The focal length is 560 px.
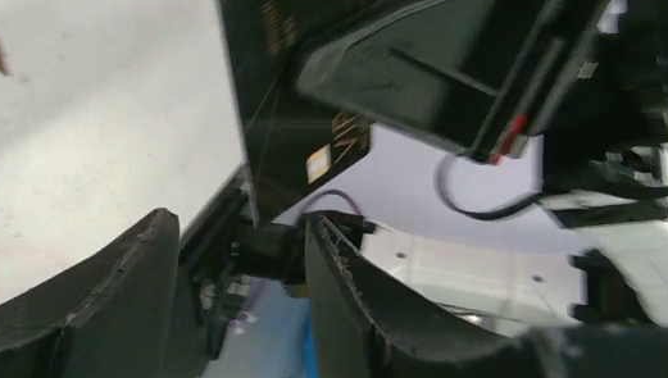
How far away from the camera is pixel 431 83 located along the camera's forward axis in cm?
18.9

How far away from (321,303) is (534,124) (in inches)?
4.97

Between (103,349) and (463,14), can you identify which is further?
(463,14)

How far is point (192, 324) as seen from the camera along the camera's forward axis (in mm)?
526

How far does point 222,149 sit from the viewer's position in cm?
56.1

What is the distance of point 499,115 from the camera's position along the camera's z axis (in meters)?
0.198

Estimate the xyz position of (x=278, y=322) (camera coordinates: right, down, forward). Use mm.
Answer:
(-77, 182, 767)

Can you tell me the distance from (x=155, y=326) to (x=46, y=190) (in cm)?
23.8

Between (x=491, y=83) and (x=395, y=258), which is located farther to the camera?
(x=395, y=258)

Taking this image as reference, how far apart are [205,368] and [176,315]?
0.362ft

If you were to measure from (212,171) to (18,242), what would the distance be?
0.843 ft

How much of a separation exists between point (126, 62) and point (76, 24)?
58 mm

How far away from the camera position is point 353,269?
102 mm

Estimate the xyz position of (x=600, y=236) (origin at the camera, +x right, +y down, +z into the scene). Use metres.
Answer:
(0.167, 0.029, 0.377)

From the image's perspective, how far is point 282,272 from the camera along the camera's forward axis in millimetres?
572

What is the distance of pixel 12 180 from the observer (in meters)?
0.288

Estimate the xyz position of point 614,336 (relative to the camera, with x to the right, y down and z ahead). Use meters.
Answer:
(0.016, 0.009, 0.035)

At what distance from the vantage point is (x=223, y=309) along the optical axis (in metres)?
0.588

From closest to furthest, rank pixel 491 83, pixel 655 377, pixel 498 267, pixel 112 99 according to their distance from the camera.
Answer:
pixel 655 377 → pixel 491 83 → pixel 112 99 → pixel 498 267

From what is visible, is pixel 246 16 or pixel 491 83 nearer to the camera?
pixel 246 16

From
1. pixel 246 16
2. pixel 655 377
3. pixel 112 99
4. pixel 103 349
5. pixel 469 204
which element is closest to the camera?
pixel 655 377

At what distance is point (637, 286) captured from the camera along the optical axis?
429 millimetres

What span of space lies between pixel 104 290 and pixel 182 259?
1.392 ft
